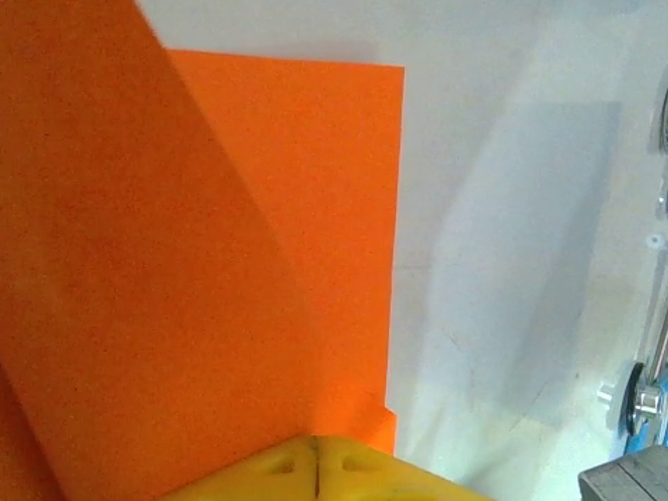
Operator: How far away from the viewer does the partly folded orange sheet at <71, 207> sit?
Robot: Approx. 55 millimetres
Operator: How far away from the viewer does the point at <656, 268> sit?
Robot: Approx. 341 millimetres
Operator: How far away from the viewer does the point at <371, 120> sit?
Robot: Approx. 93 millimetres
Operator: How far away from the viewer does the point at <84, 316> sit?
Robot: Approx. 58 millimetres
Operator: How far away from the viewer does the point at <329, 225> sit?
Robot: Approx. 88 millimetres
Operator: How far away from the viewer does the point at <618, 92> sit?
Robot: Approx. 210 millimetres
